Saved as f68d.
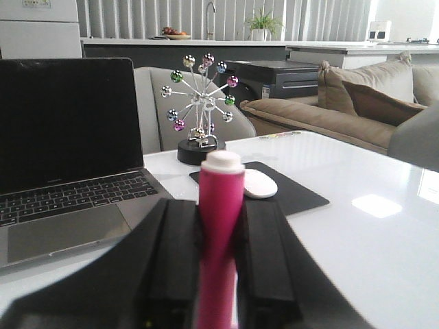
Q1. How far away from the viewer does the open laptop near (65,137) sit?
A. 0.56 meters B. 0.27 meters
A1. A

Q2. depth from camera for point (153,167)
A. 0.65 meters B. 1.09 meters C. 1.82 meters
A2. A

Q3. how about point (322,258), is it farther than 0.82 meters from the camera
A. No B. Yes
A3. A

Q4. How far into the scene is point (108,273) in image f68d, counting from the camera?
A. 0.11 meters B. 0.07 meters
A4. B

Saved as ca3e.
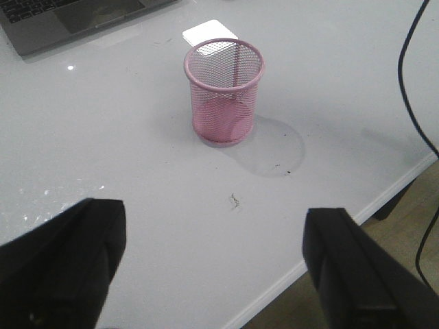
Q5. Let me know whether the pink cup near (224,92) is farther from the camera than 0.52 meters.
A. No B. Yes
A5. A

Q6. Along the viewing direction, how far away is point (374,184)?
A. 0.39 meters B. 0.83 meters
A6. A

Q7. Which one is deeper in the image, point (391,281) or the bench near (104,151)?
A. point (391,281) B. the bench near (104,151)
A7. B

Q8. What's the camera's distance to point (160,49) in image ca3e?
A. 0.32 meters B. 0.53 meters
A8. B

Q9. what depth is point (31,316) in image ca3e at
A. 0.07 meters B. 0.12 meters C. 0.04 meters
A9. A

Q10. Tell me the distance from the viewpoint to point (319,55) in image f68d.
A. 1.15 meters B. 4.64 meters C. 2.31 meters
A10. C

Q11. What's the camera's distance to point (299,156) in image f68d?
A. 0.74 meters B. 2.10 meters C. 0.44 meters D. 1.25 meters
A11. A

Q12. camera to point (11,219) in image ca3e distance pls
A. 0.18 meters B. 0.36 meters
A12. B

